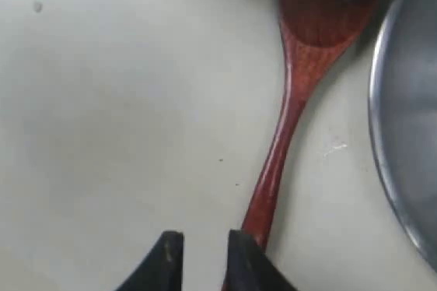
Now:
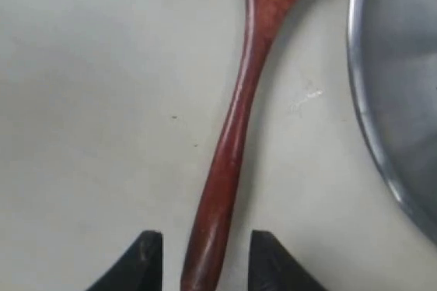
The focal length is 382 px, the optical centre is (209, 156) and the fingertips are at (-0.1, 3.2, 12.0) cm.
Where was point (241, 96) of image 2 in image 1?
[278, 146]
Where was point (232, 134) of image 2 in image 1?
[269, 176]
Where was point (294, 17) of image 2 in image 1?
[324, 84]
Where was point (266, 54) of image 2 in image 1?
[300, 113]
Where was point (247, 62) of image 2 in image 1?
[284, 119]
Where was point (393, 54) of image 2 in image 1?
[409, 111]
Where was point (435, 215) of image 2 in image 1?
out of view
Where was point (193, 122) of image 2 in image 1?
[235, 165]
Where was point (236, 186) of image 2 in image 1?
[271, 221]
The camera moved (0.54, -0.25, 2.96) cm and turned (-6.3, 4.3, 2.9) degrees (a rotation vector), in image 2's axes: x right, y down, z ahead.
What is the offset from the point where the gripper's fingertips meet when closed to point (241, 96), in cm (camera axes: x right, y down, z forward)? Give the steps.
Match in image 1: (278, 146)
Lens distortion: small
Without the rotation = (278, 146) rotated by (6.3, -4.3, -2.9) degrees = (248, 101)
Parallax in x = 248 - 241 = 7 px, too small to triangulate
Estimated depth ≈ 13.9 cm
Right of the camera = (x - centre x) · depth / focal length = (241 - 209) · 13.9 / 382 = 1.2 cm
Down from the camera = (y - centre y) · depth / focal length = (96 - 156) · 13.9 / 382 = -2.2 cm
Offset = (right, down, depth) - fingertips = (1.2, -2.2, 13.9) - (-0.1, 3.2, 12.0) = (1.3, -5.4, 1.9) cm
If I closed now, would that point be between the fingertips? no
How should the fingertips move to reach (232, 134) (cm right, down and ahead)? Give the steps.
Match in image 1: (269, 176)
Lens distortion: small
Without the rotation = (269, 176) rotated by (6.3, -4.3, -2.9) degrees = (240, 132)
Parallax in x = 240 - 232 = 8 px, too small to triangulate
Estimated depth ≈ 14.0 cm
Right of the camera = (x - centre x) · depth / focal length = (232 - 209) · 14.0 / 382 = 0.8 cm
Down from the camera = (y - centre y) · depth / focal length = (134 - 156) · 14.0 / 382 = -0.8 cm
Offset = (right, down, depth) - fingertips = (0.8, -0.8, 14.0) - (-0.1, 3.2, 12.0) = (0.9, -4.0, 2.0) cm
If I closed now, would that point be between the fingertips? no
